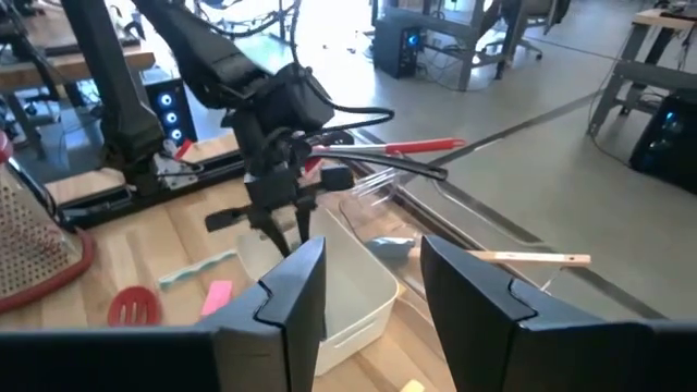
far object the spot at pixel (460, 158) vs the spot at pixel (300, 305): The spot at pixel (460, 158)
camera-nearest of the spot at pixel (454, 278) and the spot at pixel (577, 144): The spot at pixel (454, 278)
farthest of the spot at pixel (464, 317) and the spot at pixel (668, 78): The spot at pixel (668, 78)
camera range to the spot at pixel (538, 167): 2.29 meters
